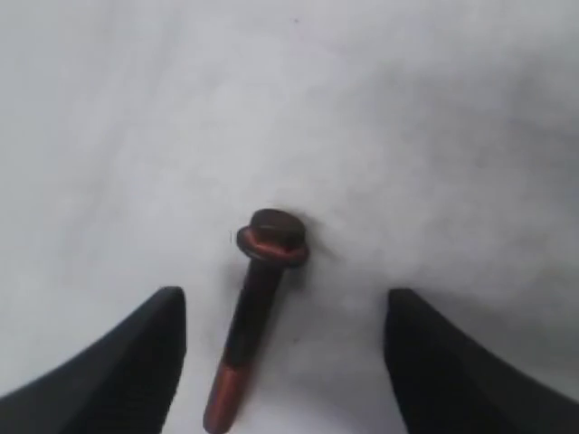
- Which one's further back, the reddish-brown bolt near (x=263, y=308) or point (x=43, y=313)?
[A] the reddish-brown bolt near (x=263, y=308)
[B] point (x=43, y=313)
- [B]
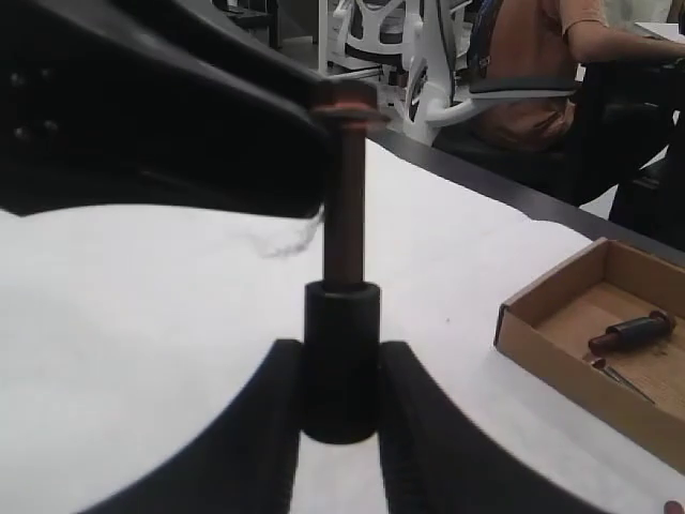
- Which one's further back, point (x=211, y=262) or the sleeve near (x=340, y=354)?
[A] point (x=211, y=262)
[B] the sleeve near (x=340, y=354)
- [A]
